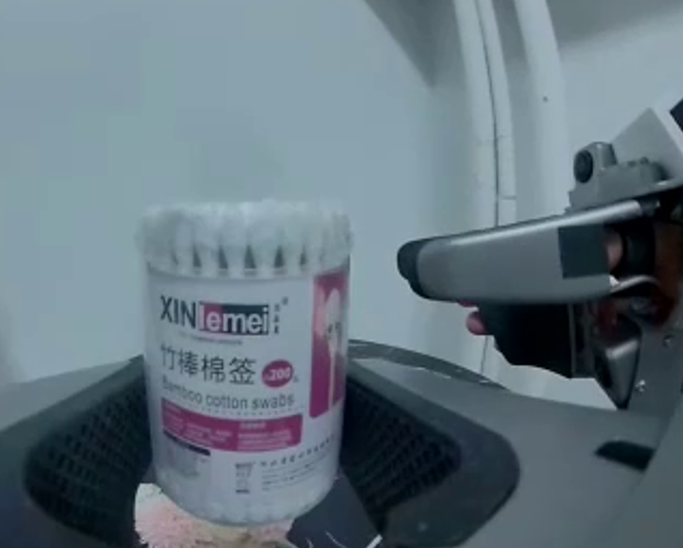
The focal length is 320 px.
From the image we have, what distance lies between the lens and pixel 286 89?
0.825 meters

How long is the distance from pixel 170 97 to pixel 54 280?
0.520m

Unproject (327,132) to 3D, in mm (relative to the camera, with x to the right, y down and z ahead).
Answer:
(-28, -428, 938)

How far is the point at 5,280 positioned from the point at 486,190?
1.259m

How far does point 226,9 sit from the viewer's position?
663 mm

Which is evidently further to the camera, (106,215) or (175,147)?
(175,147)

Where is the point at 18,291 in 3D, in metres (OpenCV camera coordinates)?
(-0.681, 0.074, 0.488)

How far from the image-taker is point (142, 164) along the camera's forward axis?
2.024ft

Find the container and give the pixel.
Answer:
(248, 359)

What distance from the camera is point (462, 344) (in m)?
1.072

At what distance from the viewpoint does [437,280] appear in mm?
143

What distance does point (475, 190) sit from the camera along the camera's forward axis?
0.966 meters

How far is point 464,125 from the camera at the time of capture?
1.182m

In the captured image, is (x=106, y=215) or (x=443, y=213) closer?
(x=106, y=215)

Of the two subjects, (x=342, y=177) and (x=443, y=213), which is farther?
(x=443, y=213)

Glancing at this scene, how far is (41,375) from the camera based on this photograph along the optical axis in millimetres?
551

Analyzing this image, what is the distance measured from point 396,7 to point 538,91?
726 millimetres

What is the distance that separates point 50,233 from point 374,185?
965 millimetres
